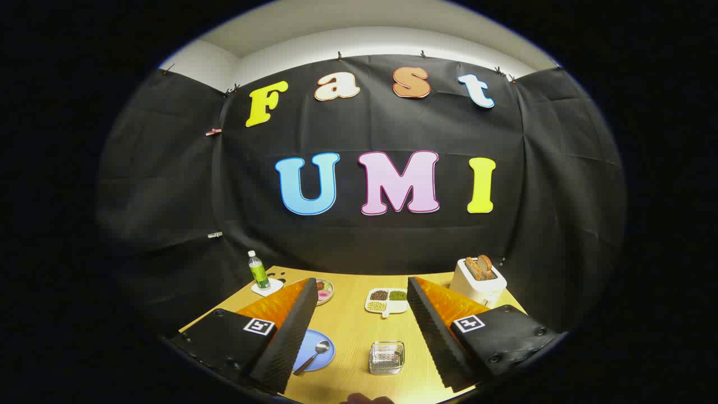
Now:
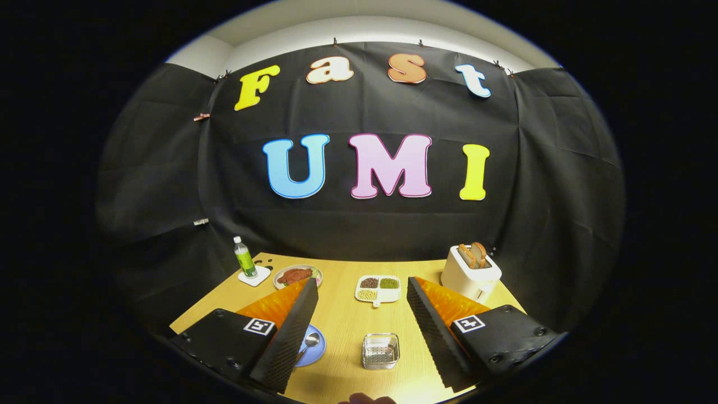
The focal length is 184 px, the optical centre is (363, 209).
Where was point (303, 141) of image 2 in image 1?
[314, 160]
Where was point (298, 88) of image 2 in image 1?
[307, 106]
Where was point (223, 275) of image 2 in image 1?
[236, 286]
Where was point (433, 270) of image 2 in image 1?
[441, 283]
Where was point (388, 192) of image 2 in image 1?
[397, 208]
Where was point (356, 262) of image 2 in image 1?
[367, 275]
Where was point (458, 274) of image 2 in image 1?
[464, 285]
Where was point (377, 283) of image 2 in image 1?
[386, 295]
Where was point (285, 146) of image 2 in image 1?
[297, 164]
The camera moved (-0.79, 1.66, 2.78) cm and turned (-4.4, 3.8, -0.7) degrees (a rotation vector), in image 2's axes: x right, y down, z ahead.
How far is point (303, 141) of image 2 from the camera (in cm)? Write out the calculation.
Match in image 1: (314, 160)
Lens distortion: too large to triangulate
Depth by eye ~ 69.4 cm
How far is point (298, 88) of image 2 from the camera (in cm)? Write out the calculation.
Match in image 1: (307, 106)
Lens distortion: too large to triangulate
Depth by eye ~ 62.9 cm
